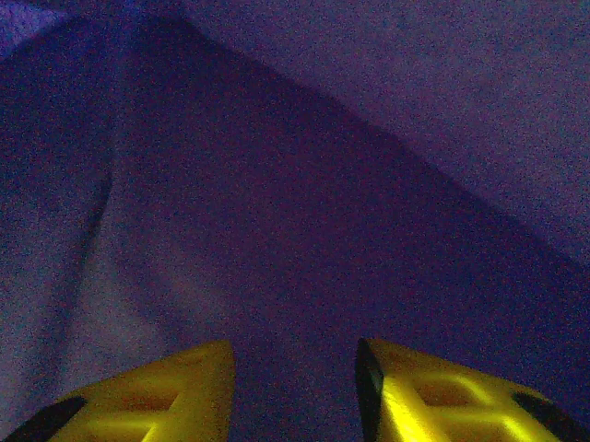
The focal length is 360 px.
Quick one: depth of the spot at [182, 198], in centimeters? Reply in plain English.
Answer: The range from the camera to the spot at [182, 198] is 15.7 centimeters.
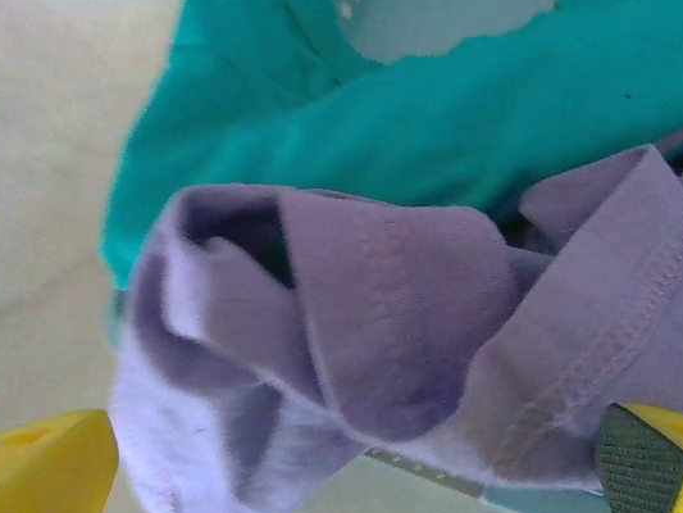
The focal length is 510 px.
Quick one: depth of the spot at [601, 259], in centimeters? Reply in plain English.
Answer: The range from the camera to the spot at [601, 259] is 10.3 centimeters.
